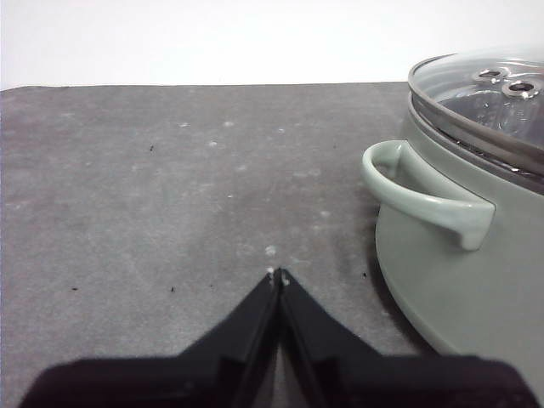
depth at pixel (69, 297):
28cm
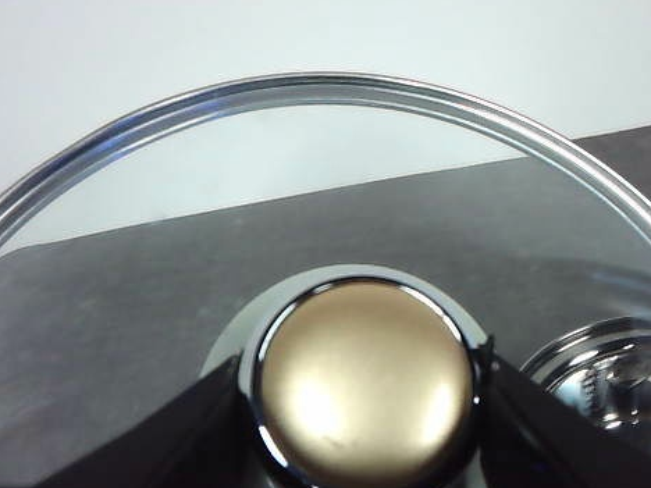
depth at pixel (162, 380):
65cm
